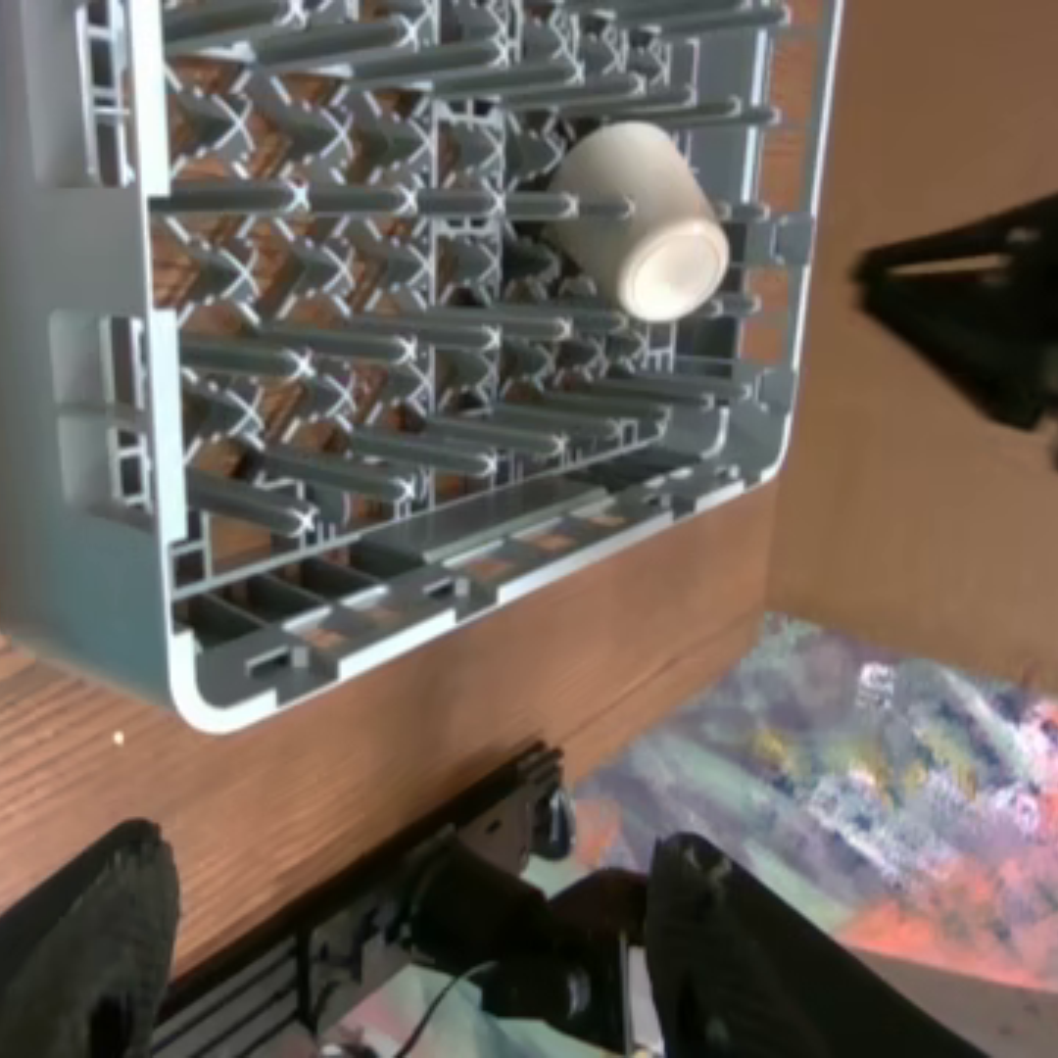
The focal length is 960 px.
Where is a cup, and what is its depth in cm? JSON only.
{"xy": [656, 254], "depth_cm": 45.2}
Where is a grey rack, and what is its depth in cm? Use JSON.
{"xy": [330, 415], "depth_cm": 43.0}
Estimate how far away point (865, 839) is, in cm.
93.4
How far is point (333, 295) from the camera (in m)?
0.417
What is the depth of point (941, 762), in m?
0.872
